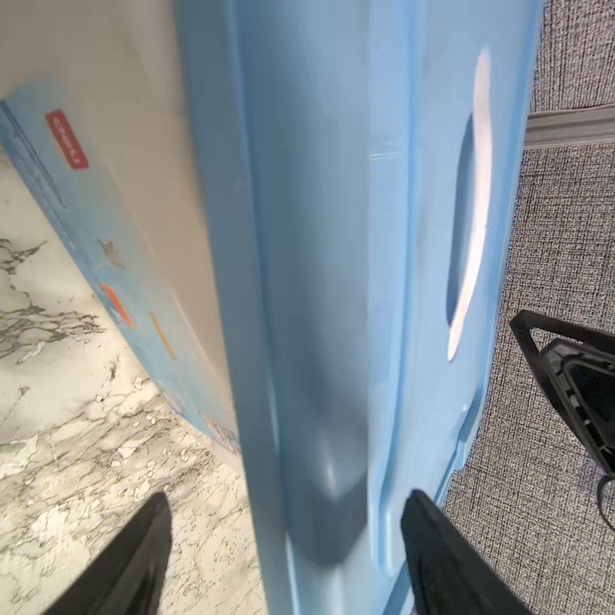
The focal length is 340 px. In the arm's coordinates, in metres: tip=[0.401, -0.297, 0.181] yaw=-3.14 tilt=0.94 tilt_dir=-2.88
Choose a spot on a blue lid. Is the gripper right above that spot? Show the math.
Blue lid: at (358, 107)
Going straight down, the gripper lands at: (36, 363)
Offset right in the image ≈ -0.002 m
Offset up in the image ≈ 0.090 m
Image right, in the arm's axes = (cos(yaw), sin(yaw)) = (cos(-3.14), sin(-3.14)) = (-1.000, -0.002)
Image up, in the arm's axes = (-sin(yaw), cos(yaw)) = (0.002, -1.000)
Move = offset right × image right + offset up × image up = -0.002 × (-1.000, -0.002) + 0.090 × (0.002, -1.000) = (0.002, -0.090) m
Target = tip + move = (0.401, -0.297) + (0.002, -0.090) = (0.403, -0.387) m
Distance to move = √(0.002² + (-0.090)²) = 0.090 m
Lined up (within 0.02 m)? 0.090 ≥ 0.02, so no
